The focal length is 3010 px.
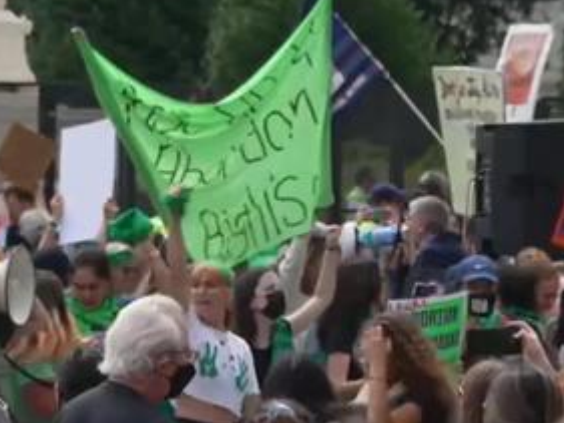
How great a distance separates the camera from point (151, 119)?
41.9ft

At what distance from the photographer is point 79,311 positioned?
11318mm

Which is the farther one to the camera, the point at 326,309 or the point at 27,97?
the point at 27,97

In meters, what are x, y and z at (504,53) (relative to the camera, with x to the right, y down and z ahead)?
(1.66, -1.18, 22.50)

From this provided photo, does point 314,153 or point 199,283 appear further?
point 314,153

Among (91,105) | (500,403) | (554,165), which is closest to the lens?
(500,403)

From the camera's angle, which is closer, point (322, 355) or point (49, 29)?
point (322, 355)

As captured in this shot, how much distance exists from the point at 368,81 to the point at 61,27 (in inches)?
1017

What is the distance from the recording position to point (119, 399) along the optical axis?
24.6 ft

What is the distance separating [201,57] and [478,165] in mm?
28304

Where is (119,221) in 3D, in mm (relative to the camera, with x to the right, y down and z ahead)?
(-701, 43, 12956)

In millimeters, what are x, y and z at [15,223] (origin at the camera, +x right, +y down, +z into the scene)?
(-1479, 67, 16642)

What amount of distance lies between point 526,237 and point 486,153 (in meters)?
0.54

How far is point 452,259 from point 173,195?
65.2 inches

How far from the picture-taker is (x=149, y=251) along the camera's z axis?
12.2m

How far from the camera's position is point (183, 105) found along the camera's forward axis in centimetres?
1291

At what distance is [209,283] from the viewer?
9.68 m

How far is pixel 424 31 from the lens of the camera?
40739 mm

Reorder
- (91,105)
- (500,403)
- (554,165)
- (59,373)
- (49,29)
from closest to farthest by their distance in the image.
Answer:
(500,403)
(59,373)
(554,165)
(91,105)
(49,29)

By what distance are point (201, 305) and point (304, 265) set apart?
2.58m

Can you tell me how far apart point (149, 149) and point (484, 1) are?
4577 centimetres

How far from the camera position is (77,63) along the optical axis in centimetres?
4384

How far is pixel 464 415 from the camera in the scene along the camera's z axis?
6956 mm
